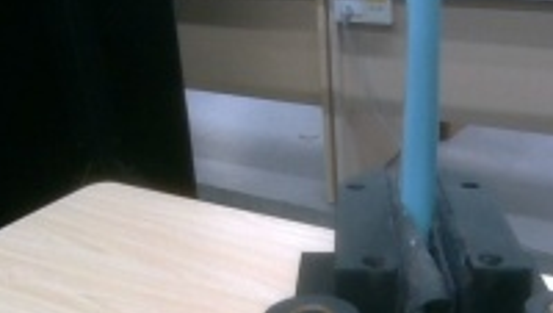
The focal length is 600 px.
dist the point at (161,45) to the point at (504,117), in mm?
868 millimeters.
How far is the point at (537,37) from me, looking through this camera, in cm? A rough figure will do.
138 centimeters.
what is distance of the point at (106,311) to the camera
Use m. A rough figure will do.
0.46 meters.
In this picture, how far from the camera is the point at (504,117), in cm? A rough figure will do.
151 centimeters.
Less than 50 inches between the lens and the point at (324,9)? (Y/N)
N.
